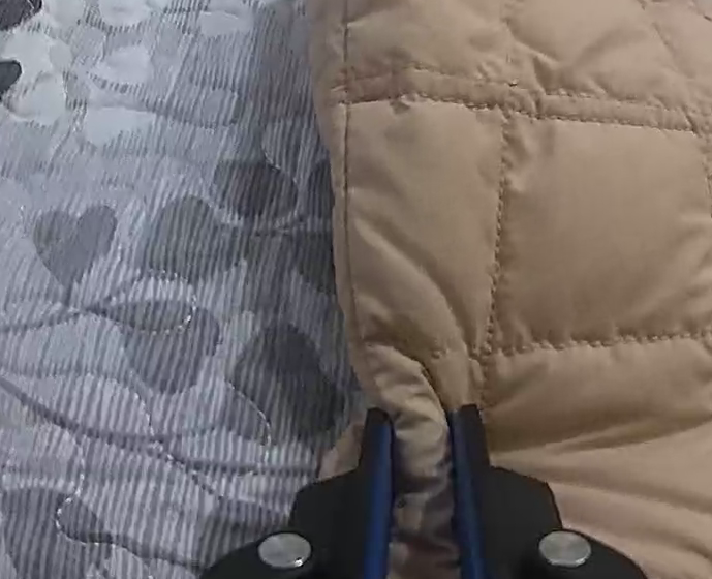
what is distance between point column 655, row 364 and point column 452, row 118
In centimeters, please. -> ~6.8 cm
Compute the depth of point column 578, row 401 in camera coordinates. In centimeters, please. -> ~12.2 cm
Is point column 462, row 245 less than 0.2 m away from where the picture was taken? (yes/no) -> Yes
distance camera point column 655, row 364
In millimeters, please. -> ~126 mm
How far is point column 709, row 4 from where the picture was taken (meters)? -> ~0.186 m
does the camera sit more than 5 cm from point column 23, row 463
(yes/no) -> Yes
